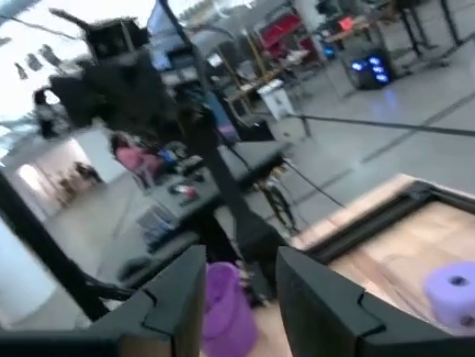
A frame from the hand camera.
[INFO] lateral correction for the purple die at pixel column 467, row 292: right
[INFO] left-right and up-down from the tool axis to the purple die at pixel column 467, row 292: right by 0.298 meters; down by 0.198 meters
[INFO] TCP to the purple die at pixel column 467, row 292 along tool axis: 0.262 meters
